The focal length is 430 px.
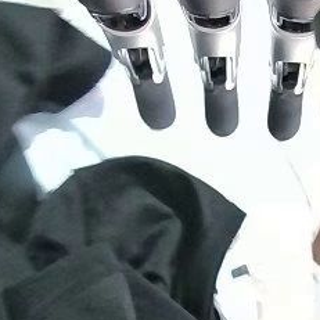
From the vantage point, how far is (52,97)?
32.4cm

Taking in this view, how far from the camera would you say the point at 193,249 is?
0.338 m

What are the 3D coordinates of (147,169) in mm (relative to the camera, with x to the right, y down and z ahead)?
(-8, 7, 339)

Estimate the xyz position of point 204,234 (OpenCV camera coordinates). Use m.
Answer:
(0.036, 0.059, 0.338)

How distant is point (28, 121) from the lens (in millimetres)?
314

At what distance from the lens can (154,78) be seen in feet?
0.522

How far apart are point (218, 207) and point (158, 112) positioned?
0.184m

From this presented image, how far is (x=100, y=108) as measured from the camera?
34.7 centimetres

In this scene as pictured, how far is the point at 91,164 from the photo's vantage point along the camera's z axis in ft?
1.085

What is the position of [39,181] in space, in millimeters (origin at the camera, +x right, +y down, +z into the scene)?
(-76, 16, 305)

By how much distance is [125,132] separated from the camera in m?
0.358

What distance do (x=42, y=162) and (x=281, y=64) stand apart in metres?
0.199

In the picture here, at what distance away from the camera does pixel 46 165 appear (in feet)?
1.015

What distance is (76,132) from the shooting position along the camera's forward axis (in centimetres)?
33.3
